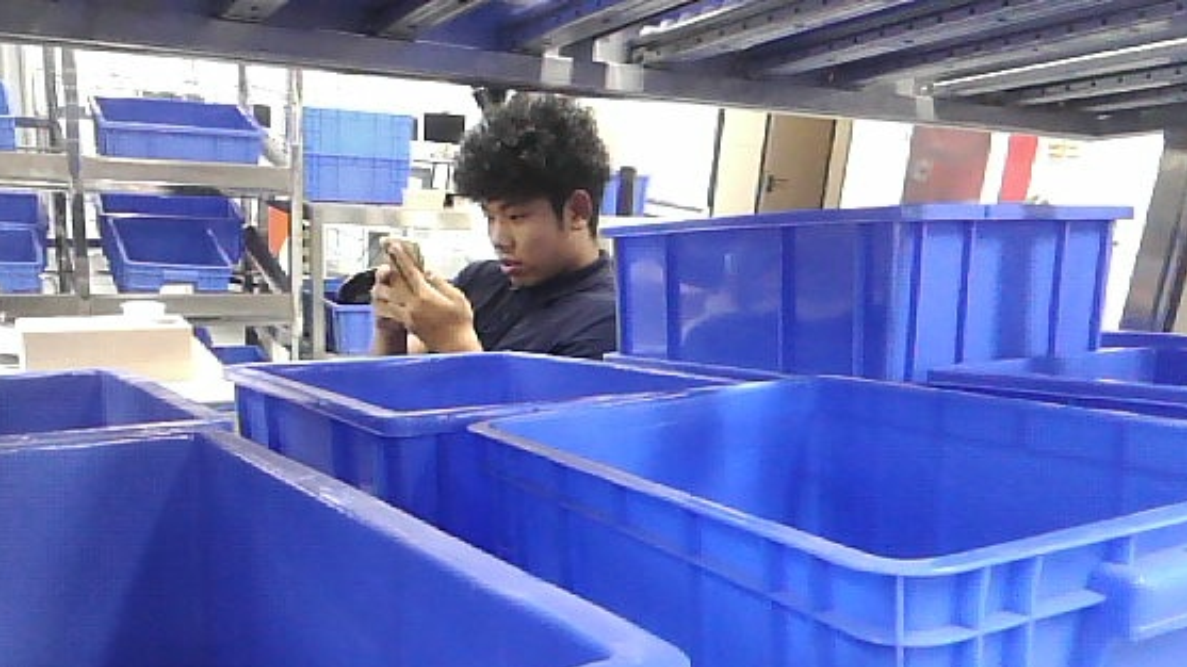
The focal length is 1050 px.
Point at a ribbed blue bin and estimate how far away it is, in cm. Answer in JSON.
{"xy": [896, 293], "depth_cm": 89.1}
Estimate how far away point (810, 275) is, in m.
0.960
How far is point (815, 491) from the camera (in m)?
0.862
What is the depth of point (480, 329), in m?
1.720
